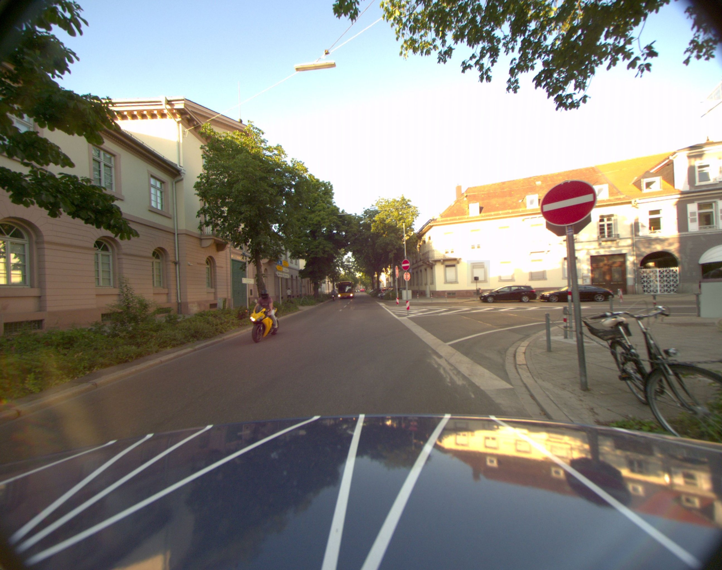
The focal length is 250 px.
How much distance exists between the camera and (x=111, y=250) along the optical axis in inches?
487

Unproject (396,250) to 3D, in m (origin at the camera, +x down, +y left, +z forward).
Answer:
(-4.68, -4.27, 32.01)

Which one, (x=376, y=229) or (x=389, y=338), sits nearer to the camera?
(x=389, y=338)

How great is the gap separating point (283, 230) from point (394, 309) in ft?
31.8

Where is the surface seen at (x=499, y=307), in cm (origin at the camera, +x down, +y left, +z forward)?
(137, -962, 1780)

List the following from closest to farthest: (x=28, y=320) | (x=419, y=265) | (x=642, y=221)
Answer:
(x=28, y=320), (x=642, y=221), (x=419, y=265)

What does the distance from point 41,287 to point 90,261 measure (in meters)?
1.96

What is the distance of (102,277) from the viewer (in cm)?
1210

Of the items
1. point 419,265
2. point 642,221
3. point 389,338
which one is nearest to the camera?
point 389,338

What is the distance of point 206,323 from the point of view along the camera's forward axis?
9960mm

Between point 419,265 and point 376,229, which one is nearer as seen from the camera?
point 376,229

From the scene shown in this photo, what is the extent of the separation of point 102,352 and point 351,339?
6.98 meters

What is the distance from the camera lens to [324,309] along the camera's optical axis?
21.7m

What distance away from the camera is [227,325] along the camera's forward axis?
10.8 meters

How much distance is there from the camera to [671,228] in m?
21.2

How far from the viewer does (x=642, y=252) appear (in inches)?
865

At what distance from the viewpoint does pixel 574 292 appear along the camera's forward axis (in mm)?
6306

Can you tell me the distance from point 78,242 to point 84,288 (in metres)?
1.93

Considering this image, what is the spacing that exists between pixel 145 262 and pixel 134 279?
116 centimetres

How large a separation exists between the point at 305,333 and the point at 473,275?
22.5m

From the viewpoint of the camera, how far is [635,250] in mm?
22130

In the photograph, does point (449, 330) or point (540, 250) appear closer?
point (449, 330)

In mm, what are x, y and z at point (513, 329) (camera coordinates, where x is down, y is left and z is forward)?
(1521, -5534, 9290)
